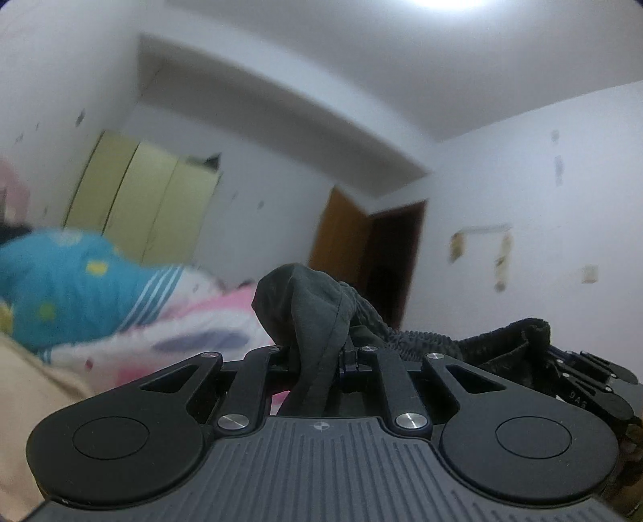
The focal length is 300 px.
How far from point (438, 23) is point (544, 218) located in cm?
136.5

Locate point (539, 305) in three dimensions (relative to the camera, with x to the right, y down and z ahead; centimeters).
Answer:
(119.1, 22.7, 133.0)

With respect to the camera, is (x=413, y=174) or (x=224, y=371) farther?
(x=413, y=174)

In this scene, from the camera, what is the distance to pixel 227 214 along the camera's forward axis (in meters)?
2.51

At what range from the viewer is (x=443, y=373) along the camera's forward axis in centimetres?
7.9

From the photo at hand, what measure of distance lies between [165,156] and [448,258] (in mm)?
2189

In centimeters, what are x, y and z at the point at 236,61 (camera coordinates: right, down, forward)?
(-61.5, -144.6, 172.0)

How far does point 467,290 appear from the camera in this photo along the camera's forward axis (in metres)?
1.83

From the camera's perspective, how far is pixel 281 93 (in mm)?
2019

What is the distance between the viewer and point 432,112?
2.17 m

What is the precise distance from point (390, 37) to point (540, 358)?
210.1 centimetres

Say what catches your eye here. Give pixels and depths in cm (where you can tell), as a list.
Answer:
- pale yellow wardrobe [140,200]: 177.5 cm
- elastic waistband [427,344]
- brown door [342,237]: 275.7 cm

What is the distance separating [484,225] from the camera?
185.6 centimetres

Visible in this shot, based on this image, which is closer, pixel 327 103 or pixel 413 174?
pixel 327 103

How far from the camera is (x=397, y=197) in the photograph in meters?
2.89

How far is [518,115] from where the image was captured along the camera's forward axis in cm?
174.9

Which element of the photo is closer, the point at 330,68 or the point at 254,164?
the point at 330,68

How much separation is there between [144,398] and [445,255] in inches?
89.06
